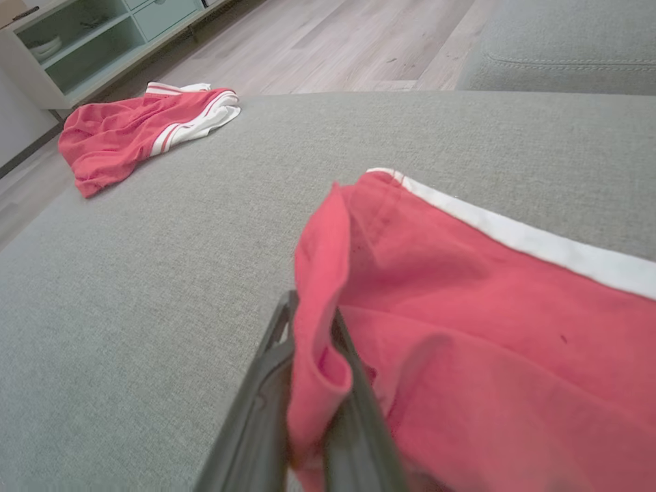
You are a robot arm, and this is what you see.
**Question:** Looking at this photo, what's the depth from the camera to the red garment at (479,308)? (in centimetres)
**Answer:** 15.1 centimetres

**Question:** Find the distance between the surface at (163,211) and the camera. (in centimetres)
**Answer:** 30.8 centimetres

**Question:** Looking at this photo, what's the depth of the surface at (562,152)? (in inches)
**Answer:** 9.1 inches

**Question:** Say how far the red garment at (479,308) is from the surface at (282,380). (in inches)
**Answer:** 4.4 inches

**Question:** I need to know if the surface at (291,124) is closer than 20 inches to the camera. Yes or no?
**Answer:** Yes

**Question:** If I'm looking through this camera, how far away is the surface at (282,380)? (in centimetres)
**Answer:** 7.0 centimetres

